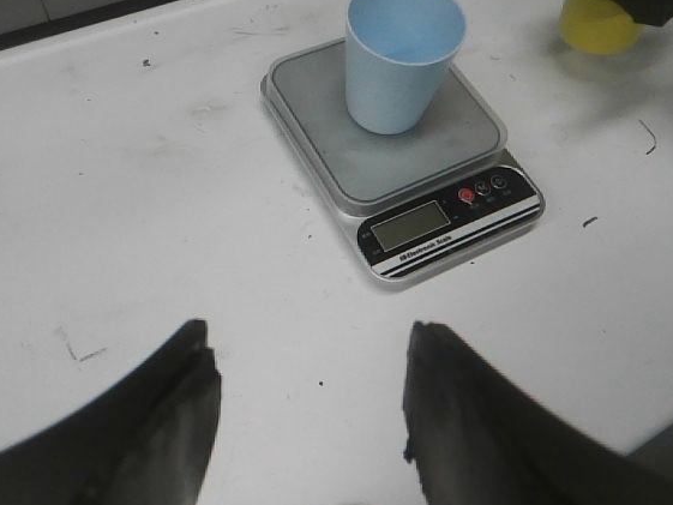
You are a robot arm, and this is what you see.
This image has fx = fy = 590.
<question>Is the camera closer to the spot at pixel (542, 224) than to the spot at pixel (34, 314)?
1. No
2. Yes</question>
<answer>1.</answer>
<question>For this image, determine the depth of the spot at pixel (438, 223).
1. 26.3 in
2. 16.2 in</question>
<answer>2.</answer>
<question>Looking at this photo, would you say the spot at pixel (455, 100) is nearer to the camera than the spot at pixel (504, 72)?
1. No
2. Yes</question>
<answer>2.</answer>
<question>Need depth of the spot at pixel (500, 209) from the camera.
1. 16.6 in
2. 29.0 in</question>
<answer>1.</answer>
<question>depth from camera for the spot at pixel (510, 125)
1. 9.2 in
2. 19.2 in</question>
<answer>2.</answer>
